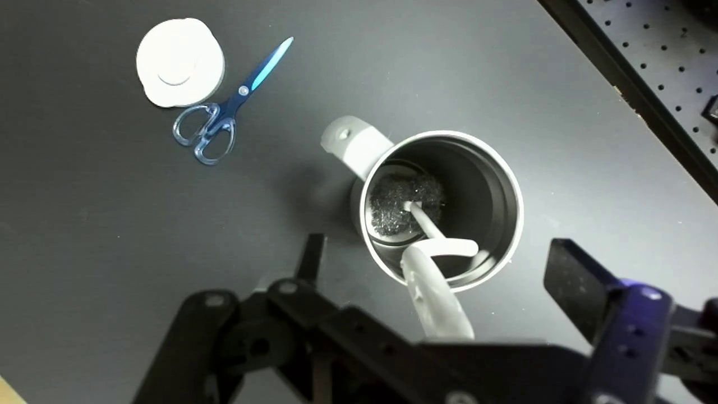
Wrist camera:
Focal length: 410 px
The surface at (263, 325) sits 11 cm from the camera.
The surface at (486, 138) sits 45 cm from the camera.
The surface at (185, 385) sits 8 cm from the camera.
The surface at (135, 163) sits 44 cm from the camera.
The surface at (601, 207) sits 45 cm from the camera.
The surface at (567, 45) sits 45 cm from the camera.
